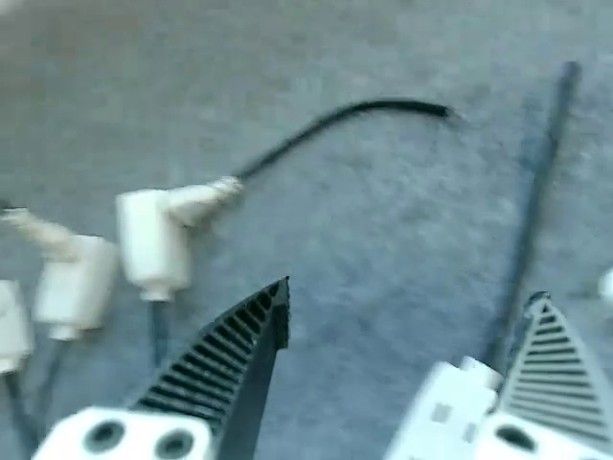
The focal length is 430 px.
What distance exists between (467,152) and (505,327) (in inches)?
3.55

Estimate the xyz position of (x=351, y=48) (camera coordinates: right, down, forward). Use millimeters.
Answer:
(31, -119, 280)

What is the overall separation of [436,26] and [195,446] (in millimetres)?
269

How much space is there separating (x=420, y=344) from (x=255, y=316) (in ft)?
0.35

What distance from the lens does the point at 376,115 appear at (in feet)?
0.83

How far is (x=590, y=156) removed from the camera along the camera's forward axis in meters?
0.20

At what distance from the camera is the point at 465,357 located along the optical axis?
18.8cm

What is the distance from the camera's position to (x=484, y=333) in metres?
0.19

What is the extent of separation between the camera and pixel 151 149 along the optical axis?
30.3cm

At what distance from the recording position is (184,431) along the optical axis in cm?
7.5

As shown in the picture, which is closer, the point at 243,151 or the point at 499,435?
the point at 499,435

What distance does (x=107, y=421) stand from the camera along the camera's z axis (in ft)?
0.25

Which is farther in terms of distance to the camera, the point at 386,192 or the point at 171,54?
the point at 171,54

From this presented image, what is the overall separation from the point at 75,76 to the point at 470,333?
36.0 cm

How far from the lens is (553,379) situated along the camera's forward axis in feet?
0.28

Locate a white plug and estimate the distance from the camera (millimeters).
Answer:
(445, 411), 169 millimeters

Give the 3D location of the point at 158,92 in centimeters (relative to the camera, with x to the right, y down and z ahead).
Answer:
(-10.8, -10.5, 32.3)
